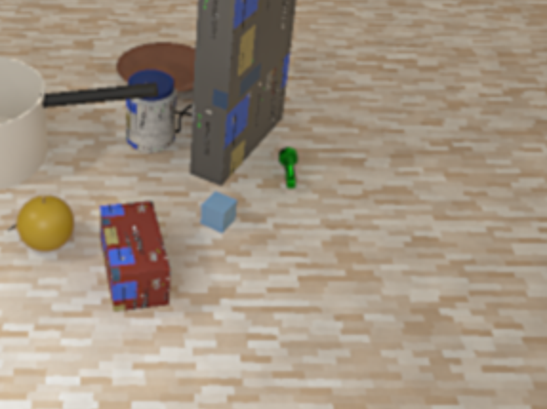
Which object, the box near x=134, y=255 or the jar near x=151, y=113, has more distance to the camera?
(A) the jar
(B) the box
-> (A)
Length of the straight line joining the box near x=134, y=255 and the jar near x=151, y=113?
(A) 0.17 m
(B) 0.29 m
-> (B)
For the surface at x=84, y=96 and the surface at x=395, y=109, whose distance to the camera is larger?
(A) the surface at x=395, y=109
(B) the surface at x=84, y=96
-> (A)
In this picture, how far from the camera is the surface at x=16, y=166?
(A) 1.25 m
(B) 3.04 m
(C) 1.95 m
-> (A)
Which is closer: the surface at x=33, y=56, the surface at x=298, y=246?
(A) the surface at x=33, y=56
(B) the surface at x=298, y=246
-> (B)
